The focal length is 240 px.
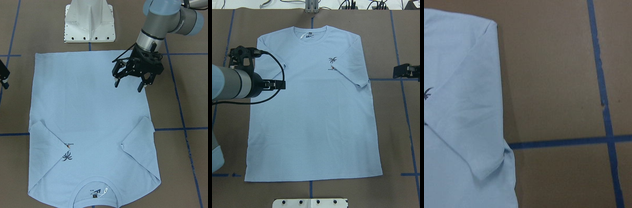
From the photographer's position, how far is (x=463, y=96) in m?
0.408

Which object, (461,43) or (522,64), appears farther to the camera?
(461,43)

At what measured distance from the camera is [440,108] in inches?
15.96

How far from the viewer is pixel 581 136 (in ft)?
1.168

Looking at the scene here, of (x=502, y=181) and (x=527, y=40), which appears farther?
(x=527, y=40)

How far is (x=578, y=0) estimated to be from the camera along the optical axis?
0.435 meters

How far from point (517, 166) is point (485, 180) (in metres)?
0.051

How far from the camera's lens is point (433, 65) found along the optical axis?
440mm

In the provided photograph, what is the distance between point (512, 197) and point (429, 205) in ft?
0.425

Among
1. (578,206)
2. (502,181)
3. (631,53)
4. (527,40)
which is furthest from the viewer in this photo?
(527,40)

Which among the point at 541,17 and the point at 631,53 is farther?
the point at 541,17

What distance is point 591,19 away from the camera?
0.418m

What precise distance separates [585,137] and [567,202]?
0.310 ft

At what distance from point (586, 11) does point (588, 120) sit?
0.639 ft

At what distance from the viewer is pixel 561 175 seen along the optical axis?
34.3 centimetres

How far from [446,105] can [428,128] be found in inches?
1.89

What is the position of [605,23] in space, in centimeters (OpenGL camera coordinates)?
(12.9, 13.4, -41.2)

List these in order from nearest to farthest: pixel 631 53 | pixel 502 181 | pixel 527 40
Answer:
pixel 502 181, pixel 631 53, pixel 527 40

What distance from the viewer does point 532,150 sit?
36.1 cm

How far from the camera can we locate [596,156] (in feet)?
1.127

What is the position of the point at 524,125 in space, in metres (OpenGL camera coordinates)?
(-0.006, -0.034, -0.375)

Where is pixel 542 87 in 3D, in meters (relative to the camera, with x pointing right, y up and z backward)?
(0.023, 0.027, -0.392)

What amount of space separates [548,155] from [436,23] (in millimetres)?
331
